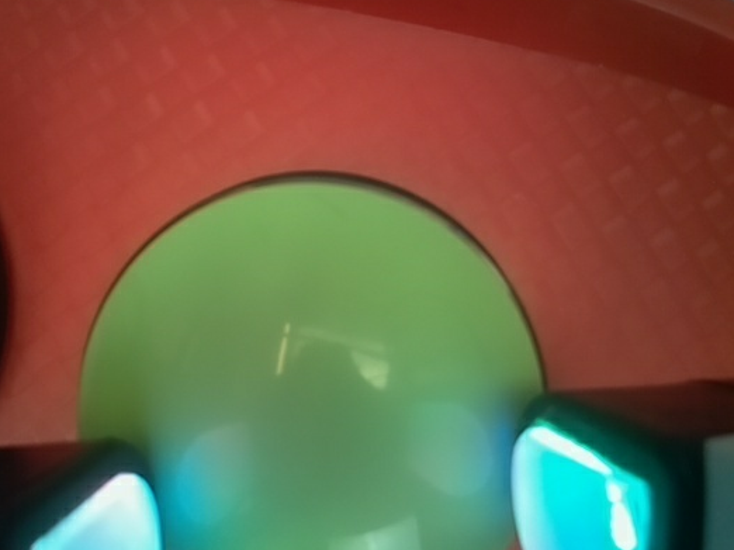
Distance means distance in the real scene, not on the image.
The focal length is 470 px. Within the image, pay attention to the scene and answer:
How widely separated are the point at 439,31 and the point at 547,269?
0.058m

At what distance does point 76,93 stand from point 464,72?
87mm

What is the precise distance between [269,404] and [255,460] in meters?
0.010

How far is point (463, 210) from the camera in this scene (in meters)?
0.104

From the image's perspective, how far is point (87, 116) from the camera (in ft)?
0.325

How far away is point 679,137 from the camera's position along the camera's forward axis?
4.27 inches

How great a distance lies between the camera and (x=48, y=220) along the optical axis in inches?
3.81

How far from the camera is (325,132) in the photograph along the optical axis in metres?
0.103

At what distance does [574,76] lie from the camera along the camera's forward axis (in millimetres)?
108

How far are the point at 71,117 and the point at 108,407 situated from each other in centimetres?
6.7

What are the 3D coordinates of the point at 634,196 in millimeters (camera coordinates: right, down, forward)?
(61, -18, 107)

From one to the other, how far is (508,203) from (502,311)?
35mm

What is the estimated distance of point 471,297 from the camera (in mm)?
78

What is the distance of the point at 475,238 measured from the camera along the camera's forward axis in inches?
4.07

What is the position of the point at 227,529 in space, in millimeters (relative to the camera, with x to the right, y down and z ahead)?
(-25, 46, 78)

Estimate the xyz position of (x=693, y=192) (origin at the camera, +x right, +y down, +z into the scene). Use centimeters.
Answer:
(7.6, -1.9, 10.8)

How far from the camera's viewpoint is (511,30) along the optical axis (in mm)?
105
